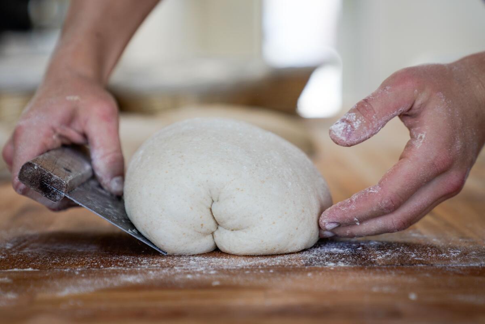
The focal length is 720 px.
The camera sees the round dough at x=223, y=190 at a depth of 53 cm.
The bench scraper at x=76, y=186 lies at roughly 56 cm from the camera.
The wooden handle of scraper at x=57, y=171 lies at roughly 55 cm from the camera.
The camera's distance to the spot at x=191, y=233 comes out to 53 cm.
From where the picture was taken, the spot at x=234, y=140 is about 56 cm away.
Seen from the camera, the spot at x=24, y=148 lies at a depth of 59 cm.
